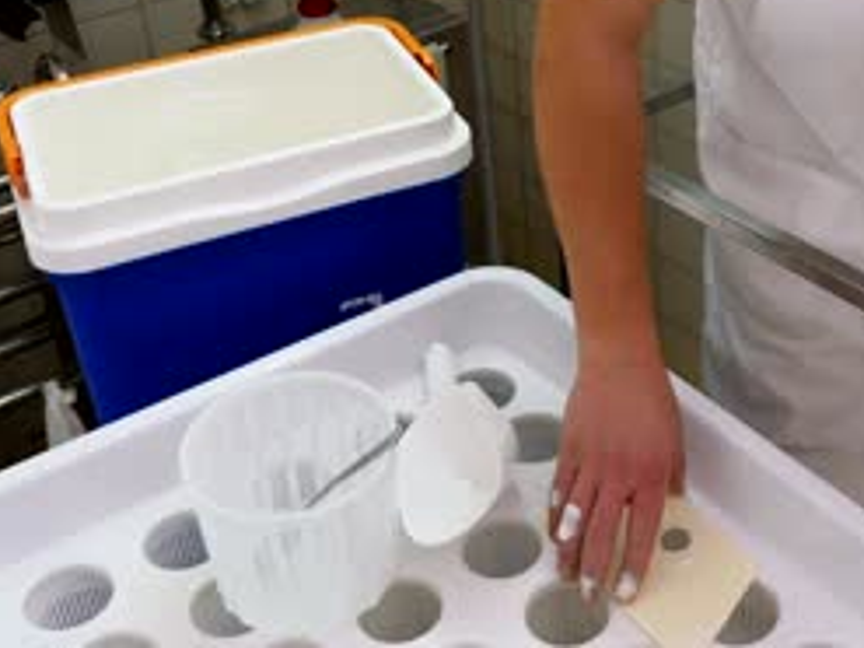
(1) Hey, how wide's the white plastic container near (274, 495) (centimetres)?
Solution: 14.2 cm
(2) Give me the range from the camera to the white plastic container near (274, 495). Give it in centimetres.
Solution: 148.2 cm
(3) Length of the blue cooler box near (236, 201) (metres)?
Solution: 0.365 m
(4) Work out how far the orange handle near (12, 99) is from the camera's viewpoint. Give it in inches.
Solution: 66.8 in
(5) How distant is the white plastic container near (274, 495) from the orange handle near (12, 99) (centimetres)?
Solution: 44.5 cm
